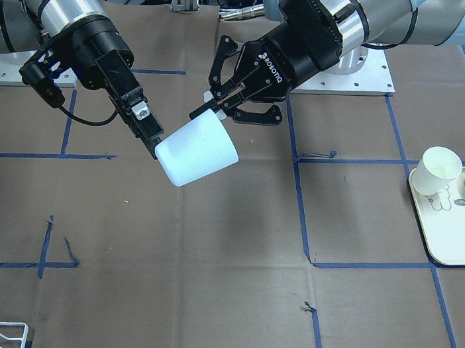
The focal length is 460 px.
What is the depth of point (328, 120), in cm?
103.7
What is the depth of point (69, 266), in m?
0.839
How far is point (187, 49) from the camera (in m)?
1.134
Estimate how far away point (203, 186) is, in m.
0.938
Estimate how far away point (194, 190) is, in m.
0.936
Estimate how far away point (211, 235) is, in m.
0.886
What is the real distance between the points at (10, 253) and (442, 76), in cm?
104.9
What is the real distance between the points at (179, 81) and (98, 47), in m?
0.547
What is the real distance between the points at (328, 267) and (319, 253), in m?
0.033
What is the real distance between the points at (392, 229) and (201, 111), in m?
0.531
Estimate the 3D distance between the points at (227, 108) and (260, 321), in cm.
41.4
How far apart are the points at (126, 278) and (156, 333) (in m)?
0.114
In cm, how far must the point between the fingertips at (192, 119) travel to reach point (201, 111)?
1.5
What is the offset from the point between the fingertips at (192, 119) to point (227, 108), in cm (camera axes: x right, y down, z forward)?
4.3, -1.1, -1.1
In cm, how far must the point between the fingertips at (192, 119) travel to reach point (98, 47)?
13.9
